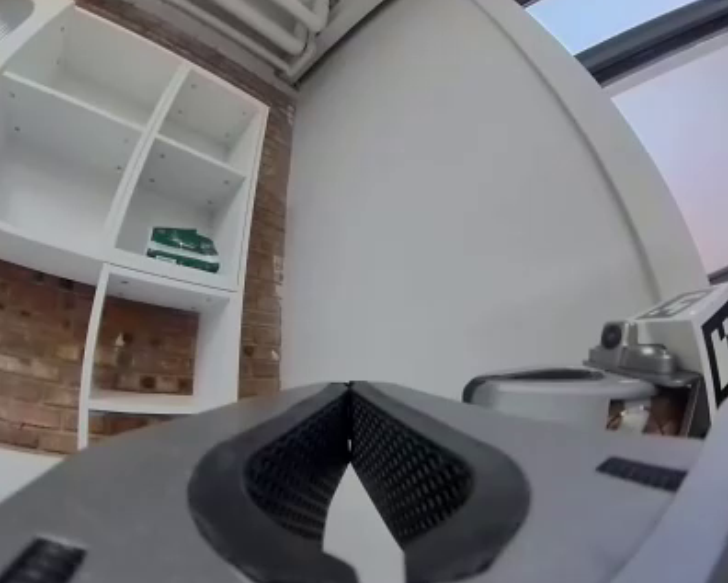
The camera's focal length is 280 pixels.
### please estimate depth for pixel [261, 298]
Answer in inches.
39.0

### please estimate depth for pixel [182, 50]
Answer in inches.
32.4

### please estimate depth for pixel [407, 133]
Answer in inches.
30.4

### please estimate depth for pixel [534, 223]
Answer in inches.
20.4

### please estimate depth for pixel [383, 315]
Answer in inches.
29.0

